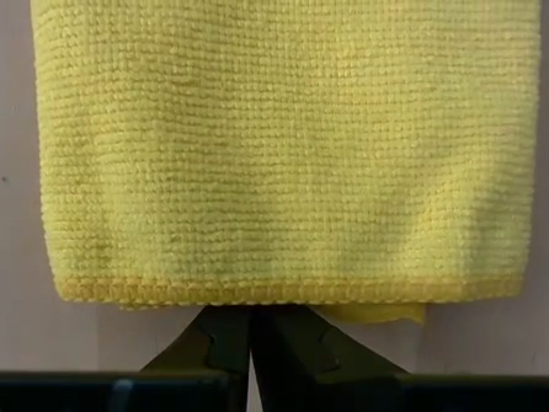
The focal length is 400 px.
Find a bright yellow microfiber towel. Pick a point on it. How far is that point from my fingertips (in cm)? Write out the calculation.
Where the fingertips would meet: pixel (256, 294), depth ~ 11.0 cm
Bright yellow microfiber towel: pixel (286, 137), depth ~ 8.4 cm
Forward = object depth - fingertip depth = 8.4 - 11.0 = -2.6 cm
Right of the fingertips ~ 0.4 cm
Down from the fingertips ~ -3.8 cm
Total distance = sqrt(forward**2 + right**2 + down**2) = sqrt((-2.6)**2 + 0.4**2 + (-3.8)**2) = 4.6 cm
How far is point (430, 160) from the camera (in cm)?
8.5
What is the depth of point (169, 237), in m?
0.08
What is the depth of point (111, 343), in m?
0.10
